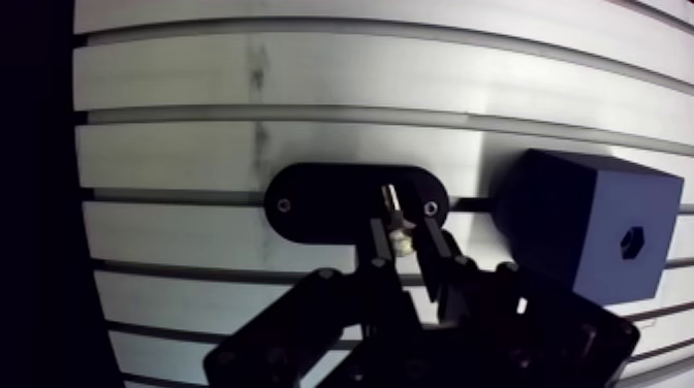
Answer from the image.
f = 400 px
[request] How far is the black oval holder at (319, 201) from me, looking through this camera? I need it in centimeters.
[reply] 21.5
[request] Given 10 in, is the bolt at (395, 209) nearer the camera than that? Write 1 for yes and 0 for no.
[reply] 1
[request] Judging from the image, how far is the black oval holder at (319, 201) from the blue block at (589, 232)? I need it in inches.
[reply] 5.6
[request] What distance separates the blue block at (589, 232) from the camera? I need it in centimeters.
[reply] 16.2
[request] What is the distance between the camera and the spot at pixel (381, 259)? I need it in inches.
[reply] 5.5
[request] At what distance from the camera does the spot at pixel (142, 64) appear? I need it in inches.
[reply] 8.0
